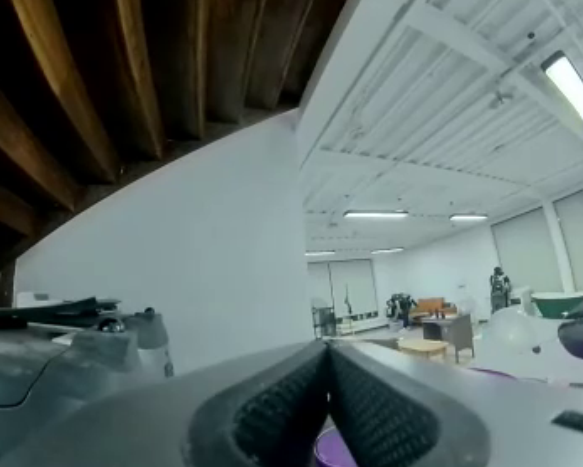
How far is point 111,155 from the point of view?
3.789 feet

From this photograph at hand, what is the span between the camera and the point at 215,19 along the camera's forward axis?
866 mm

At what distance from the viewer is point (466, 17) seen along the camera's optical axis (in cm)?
104.8

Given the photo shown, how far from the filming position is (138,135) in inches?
44.79

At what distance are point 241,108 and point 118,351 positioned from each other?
4.837 feet

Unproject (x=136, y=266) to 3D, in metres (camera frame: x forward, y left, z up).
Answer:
(1.297, 0.842, -0.183)

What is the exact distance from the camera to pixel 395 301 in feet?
17.102

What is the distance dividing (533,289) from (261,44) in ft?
20.334

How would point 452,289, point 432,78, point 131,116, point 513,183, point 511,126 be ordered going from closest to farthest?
point 131,116 < point 432,78 < point 511,126 < point 513,183 < point 452,289

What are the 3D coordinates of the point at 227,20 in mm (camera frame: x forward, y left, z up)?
(880, 297, 899)

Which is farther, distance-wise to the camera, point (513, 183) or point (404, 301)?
point (404, 301)

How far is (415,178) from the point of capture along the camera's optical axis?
10.234 ft

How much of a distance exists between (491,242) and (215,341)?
18.033 ft

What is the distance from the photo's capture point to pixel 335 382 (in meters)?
0.100

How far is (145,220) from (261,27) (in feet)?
3.908

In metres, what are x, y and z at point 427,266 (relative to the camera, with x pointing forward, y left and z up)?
(5.193, -3.030, -0.770)

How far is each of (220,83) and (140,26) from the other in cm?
58.1

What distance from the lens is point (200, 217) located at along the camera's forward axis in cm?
146.6

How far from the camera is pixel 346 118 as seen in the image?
209.4cm

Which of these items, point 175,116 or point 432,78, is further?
point 432,78

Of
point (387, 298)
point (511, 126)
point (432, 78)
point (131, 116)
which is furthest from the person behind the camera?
point (387, 298)

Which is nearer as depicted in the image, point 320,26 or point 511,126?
point 320,26

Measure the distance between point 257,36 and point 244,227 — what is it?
1083 millimetres
